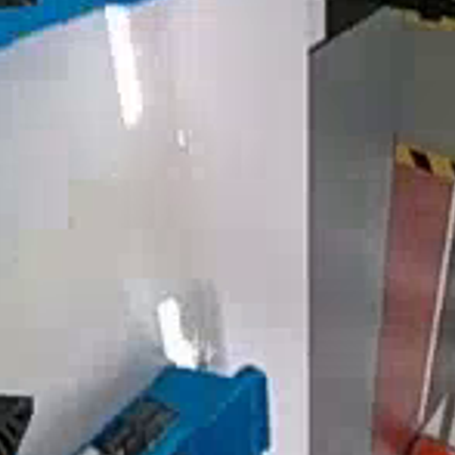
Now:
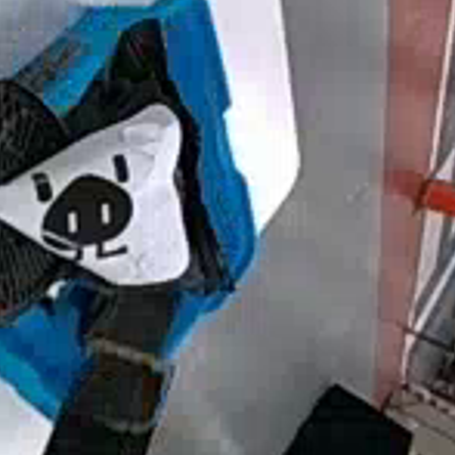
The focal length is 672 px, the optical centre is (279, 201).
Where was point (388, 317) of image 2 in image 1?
out of view
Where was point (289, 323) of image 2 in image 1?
out of view
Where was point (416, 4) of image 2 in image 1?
[410, 260]
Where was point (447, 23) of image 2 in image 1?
[438, 279]
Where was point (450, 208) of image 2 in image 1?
out of view
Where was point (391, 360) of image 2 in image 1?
out of view
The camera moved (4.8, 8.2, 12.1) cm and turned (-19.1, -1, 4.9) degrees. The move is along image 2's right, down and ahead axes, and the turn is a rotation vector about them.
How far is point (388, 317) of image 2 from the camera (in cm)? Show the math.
Match in image 1: out of view, so can't triangulate
Estimated depth ≈ 587.4 cm
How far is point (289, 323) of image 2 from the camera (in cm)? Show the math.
Match in image 1: out of view, so can't triangulate
Estimated depth ≈ 369.0 cm
